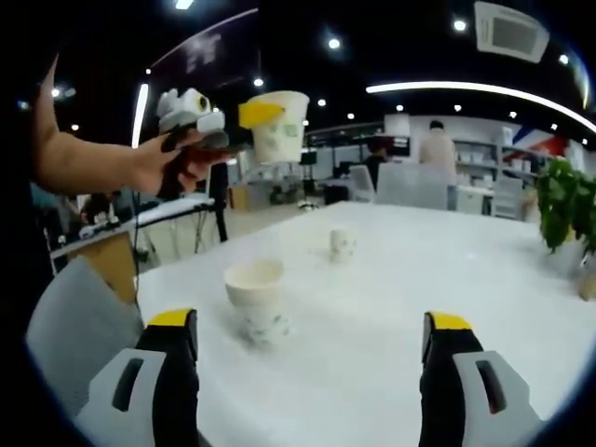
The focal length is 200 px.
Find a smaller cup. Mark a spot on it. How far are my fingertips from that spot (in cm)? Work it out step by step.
Where the fingertips would meet: at (323, 307), depth ≈ 12.8 cm
Smaller cup: at (342, 239), depth ≈ 42.4 cm
Ahead = object depth - fingertip depth = 42.4 - 12.8 = 29.6 cm
Right of the fingertips ≈ 6.4 cm
Down from the fingertips ≈ -2.7 cm
Total distance = √(ahead² + right² + down²) = √(29.6² + 6.4² + (-2.7)²) = 30.4 cm
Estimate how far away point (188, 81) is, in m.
0.47
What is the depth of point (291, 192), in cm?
582.4
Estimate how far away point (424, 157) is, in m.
1.97
